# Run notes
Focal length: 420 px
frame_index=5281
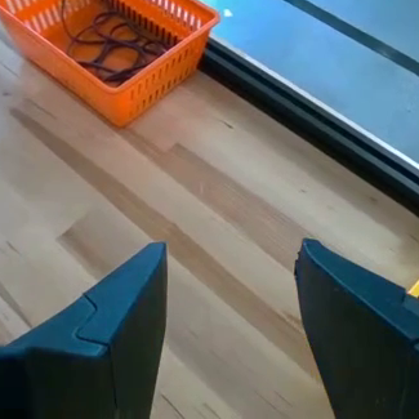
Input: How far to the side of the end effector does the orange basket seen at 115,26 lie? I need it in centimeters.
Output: 8.4 cm to the left.
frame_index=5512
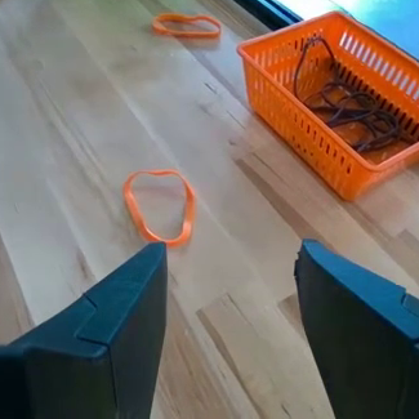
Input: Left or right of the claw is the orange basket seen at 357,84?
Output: Right.
